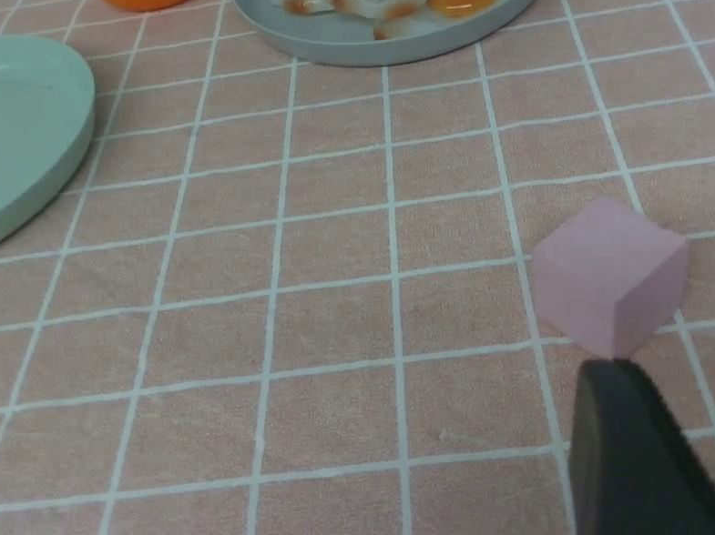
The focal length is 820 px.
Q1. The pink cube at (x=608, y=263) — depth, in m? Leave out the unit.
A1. 0.256

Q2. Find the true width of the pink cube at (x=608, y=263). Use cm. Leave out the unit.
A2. 5.2

